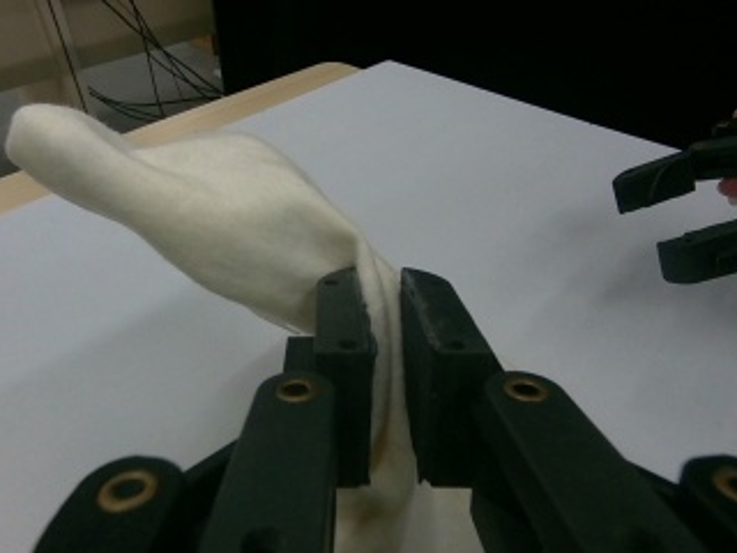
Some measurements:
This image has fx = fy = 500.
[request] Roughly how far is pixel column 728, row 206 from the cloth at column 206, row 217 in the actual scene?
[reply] Estimated: 43.0 cm.
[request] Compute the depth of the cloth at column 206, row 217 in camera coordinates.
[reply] About 10.0 cm.
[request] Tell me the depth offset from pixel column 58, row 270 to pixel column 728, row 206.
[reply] Around 8.8 cm deeper.
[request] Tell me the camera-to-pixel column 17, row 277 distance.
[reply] It's about 30.3 cm away.
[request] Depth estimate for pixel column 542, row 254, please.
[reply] I'd say 34.3 cm.
